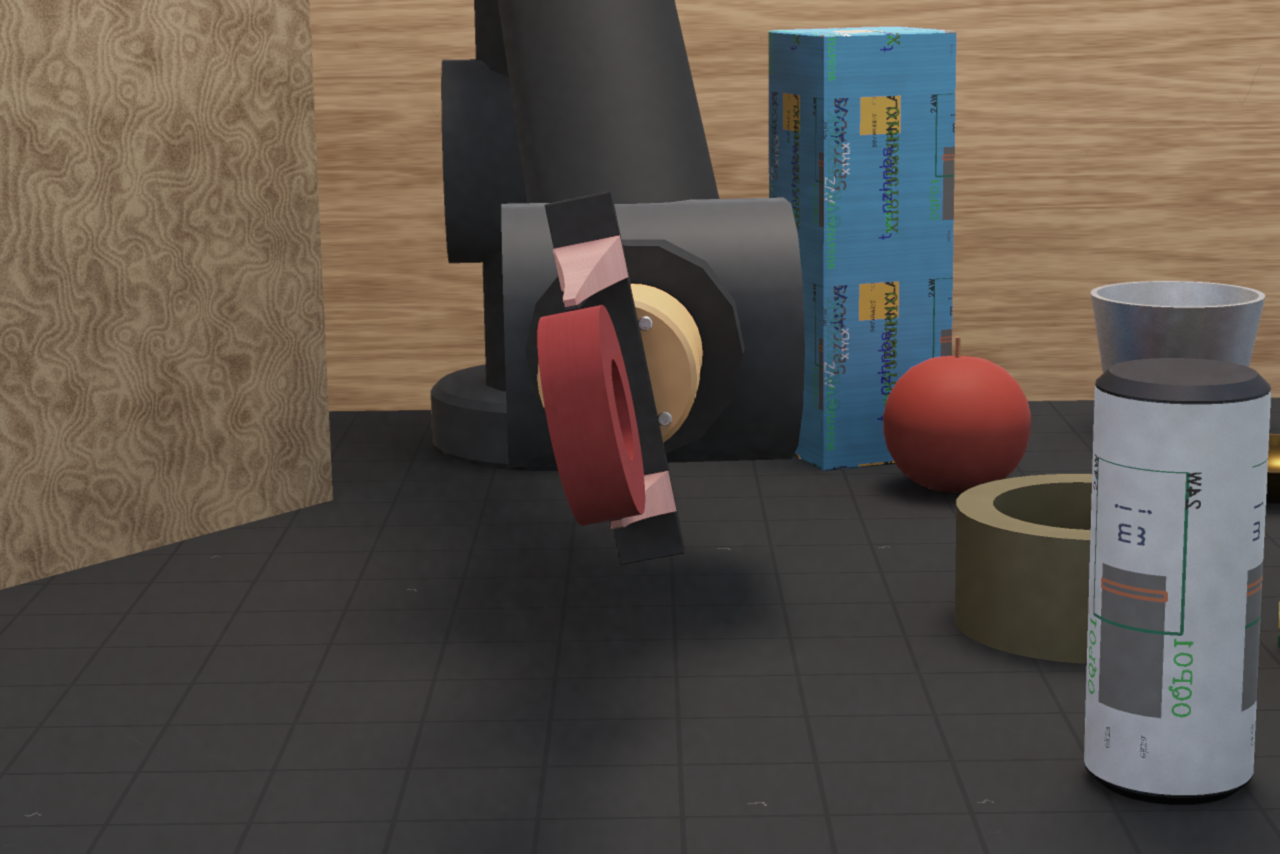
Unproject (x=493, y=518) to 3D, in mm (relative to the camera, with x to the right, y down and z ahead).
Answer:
(-70, 44, 1052)

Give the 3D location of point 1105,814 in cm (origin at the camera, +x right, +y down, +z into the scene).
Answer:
(14.4, 12.0, 68.5)

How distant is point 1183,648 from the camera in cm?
67.7

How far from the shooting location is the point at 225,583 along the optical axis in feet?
3.119

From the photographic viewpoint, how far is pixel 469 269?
61.73 inches

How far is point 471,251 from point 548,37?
0.656 feet

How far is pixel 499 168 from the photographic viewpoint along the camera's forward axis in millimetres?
1122

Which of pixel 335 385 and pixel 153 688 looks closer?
pixel 153 688

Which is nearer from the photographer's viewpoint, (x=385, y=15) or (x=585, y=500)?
(x=585, y=500)

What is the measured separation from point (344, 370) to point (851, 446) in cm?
55.3

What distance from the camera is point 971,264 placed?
1.566 metres

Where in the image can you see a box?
[865, 218]

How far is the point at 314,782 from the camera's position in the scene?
0.722 meters

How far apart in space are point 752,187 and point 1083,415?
15.00 inches

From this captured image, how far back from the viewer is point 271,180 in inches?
40.77

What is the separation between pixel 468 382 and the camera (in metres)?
1.199

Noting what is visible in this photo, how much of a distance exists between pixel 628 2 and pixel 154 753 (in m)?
0.413
